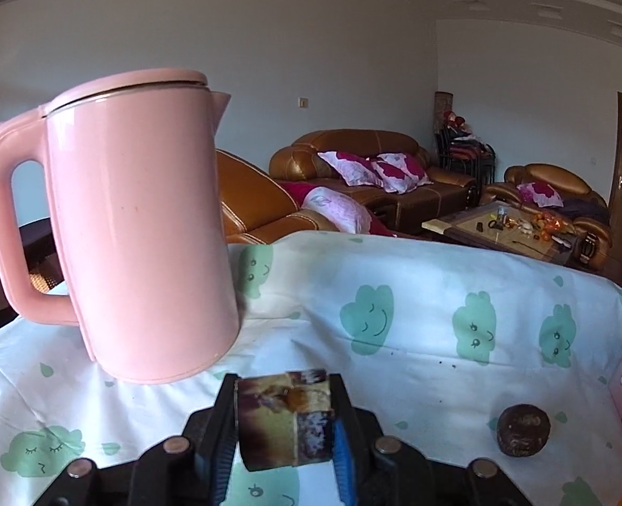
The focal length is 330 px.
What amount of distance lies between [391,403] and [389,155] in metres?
2.977

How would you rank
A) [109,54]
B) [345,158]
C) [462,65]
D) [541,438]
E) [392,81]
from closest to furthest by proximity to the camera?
[541,438] → [109,54] → [345,158] → [392,81] → [462,65]

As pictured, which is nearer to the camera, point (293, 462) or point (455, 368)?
point (293, 462)

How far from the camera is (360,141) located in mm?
2875

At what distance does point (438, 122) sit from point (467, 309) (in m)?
4.463

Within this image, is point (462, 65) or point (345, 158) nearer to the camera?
point (345, 158)

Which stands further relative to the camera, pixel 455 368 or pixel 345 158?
pixel 345 158

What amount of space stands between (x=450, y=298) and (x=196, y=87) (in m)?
0.253

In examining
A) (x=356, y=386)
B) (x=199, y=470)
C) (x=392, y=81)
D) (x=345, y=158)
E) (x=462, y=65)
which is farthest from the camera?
(x=462, y=65)

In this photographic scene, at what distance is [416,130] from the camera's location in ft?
12.642

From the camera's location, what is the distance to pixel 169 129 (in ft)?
0.566

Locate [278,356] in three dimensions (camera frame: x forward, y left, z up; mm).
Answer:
(232, 24, -76)

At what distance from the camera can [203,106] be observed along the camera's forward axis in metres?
0.192

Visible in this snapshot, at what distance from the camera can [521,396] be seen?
195 mm

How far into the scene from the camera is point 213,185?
0.225 metres

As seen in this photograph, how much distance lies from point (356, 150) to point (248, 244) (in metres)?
2.655

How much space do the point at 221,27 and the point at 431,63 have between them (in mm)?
3142

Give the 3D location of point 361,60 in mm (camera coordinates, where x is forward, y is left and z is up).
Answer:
(2965, -565, 2036)

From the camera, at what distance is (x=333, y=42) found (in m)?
2.666

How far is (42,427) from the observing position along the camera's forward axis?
0.145m

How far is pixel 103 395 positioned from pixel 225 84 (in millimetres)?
2422

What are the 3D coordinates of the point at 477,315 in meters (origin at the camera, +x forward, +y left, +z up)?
(0.255, -0.147, -0.049)

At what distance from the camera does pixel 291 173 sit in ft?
8.003
